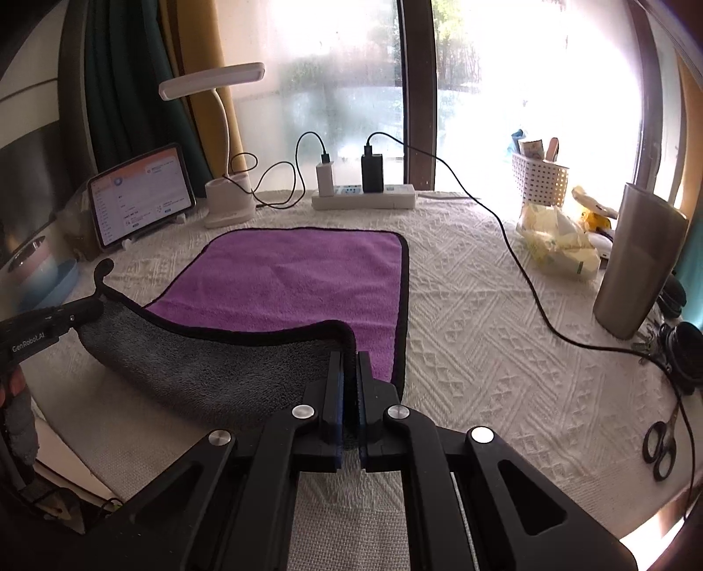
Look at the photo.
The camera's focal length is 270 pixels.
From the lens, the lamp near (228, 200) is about 48 cm away.
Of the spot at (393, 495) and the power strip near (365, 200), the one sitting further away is the power strip near (365, 200).
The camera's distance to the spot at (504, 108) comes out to 47 cm.
